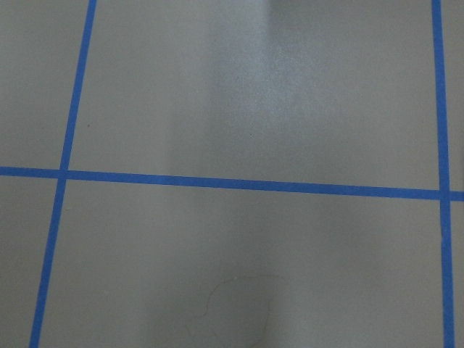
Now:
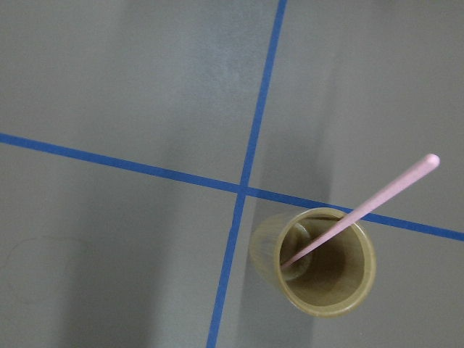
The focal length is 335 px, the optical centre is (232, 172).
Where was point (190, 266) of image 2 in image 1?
[404, 291]
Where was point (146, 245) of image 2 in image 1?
[348, 273]
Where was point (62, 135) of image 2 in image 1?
[235, 168]
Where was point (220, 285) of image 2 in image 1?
[444, 309]
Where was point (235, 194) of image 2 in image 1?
[437, 201]
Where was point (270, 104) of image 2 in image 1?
[452, 92]
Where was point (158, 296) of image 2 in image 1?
[375, 329]
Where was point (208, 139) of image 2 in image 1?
[390, 144]
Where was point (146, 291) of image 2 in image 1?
[360, 325]
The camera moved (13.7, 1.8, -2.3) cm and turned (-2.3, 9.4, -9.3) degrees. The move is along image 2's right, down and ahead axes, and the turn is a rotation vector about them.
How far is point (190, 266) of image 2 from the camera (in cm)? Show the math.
Match in image 1: (404, 291)
Lens distortion: small
Without the rotation = (404, 291) rotated by (2.3, -9.4, 9.3) degrees = (320, 289)
Shift in x = 320 - 190 = 130 px
Pixels from centre = 320 - 232 = 88 px
Depth = (focal length * move right - pixels from centre * move ahead) / shift = (335 * 13.7 - 88 * (-2.3)) / 130 = (4589.5 - (-202.4)) / 130 = 4791.9 / 130 = 36.9 cm
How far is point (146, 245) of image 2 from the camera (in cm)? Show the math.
Match in image 1: (348, 273)
Lens distortion: small
Without the rotation = (348, 273) rotated by (2.3, -9.4, 9.3) degrees = (273, 267)
Shift in x = 273 - 146 = 127 px
Pixels from centre = 273 - 232 = 41 px
Depth = (focal length * move right - pixels from centre * move ahead) / shift = (335 * 13.7 - 41 * (-2.3)) / 127 = (4589.5 - (-94.3)) / 127 = 4683.8 / 127 = 36.9 cm
